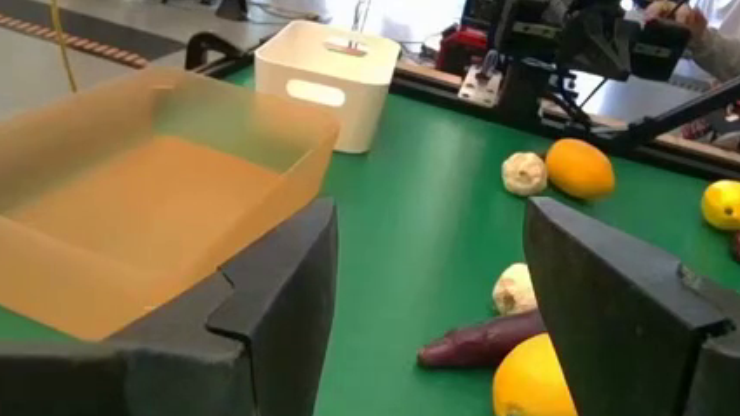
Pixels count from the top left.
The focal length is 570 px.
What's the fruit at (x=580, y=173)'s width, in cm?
7.3 cm

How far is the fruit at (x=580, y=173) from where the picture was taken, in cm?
57.7 cm

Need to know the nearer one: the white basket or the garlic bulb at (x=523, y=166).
The garlic bulb

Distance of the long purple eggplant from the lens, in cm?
33.2 cm

